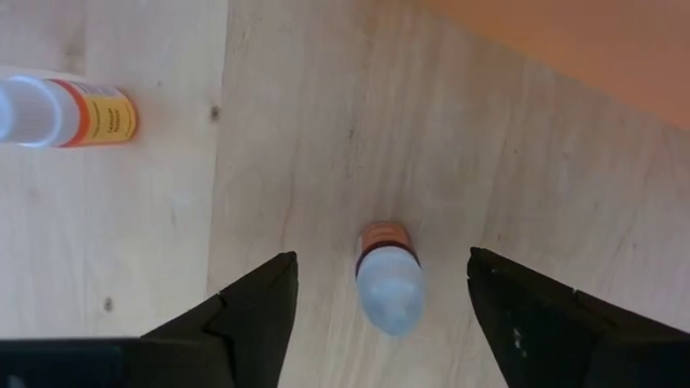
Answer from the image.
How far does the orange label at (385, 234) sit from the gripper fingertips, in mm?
8 mm
